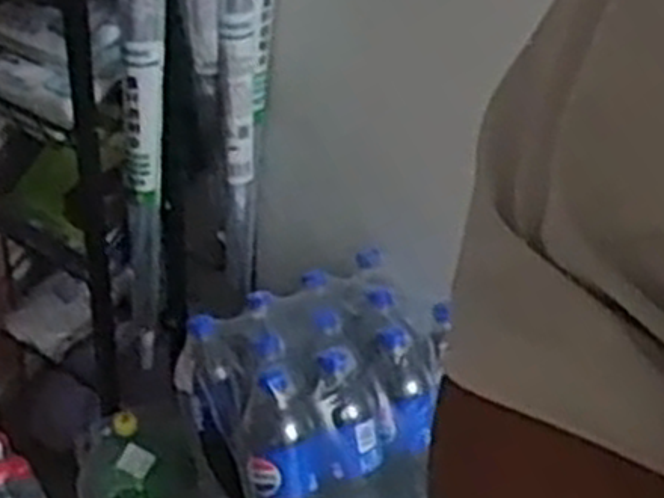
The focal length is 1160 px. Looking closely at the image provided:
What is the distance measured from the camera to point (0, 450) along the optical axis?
1563 millimetres

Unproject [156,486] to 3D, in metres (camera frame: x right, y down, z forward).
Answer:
(-0.228, 0.308, 1.495)

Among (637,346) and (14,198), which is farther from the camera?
(14,198)

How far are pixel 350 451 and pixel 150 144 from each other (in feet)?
1.426

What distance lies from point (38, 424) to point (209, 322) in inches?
24.57

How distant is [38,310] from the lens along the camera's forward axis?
162.4 cm

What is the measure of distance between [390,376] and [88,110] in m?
0.478

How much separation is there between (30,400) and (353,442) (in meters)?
0.719

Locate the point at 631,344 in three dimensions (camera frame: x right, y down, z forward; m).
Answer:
(0.081, 0.026, 0.314)

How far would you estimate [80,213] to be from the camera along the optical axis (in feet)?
4.969

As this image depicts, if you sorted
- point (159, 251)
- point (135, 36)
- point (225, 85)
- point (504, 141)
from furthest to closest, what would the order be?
point (159, 251), point (225, 85), point (135, 36), point (504, 141)

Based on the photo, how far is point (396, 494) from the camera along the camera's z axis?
1.332m

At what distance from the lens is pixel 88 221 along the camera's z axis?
5.032ft

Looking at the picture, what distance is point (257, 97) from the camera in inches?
57.43

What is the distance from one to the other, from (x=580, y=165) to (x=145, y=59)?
1048 mm

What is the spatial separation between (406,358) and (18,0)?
0.610 m

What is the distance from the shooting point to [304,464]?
49.73 inches

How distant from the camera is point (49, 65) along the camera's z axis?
138.4 centimetres

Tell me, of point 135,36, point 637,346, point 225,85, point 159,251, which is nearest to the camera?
point 637,346

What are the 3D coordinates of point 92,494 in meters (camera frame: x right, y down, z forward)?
(-0.313, 0.321, 1.509)

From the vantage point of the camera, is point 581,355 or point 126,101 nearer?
point 581,355

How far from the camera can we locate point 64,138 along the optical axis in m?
1.406

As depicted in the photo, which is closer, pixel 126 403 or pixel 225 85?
pixel 225 85
